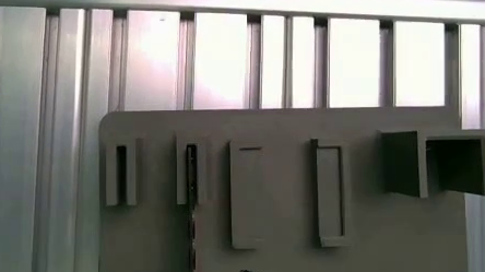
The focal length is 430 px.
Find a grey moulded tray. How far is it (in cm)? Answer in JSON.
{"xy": [296, 194], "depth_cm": 24.3}
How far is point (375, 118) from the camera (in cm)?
24.8
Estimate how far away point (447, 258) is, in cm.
24.3
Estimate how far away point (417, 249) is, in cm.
24.3
